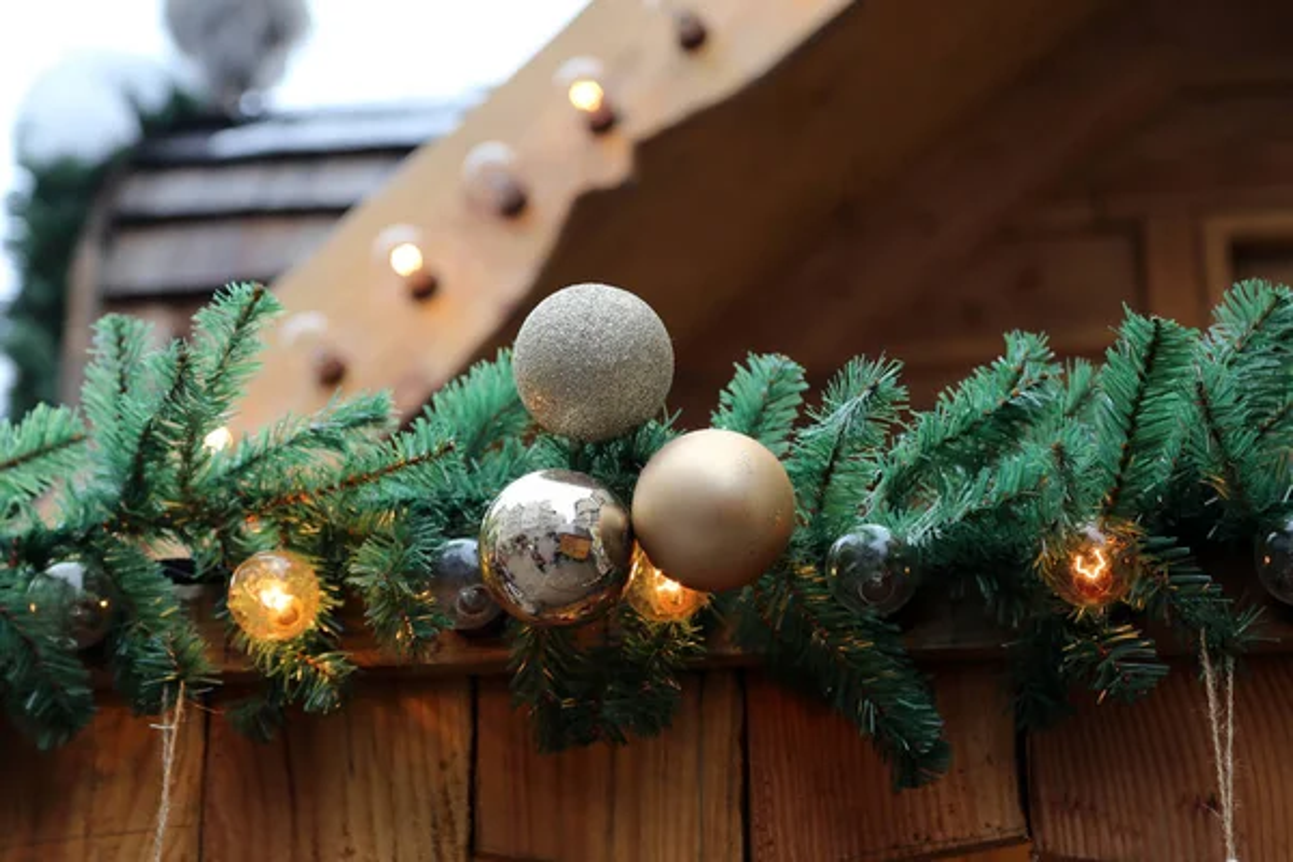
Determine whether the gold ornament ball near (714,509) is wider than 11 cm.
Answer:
No.
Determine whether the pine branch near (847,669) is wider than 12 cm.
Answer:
No.
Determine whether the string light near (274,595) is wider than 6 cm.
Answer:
No.
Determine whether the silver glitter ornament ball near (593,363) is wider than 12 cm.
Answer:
No.
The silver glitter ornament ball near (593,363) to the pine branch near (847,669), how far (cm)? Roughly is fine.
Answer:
21 cm.
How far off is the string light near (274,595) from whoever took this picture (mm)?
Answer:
1171 mm.
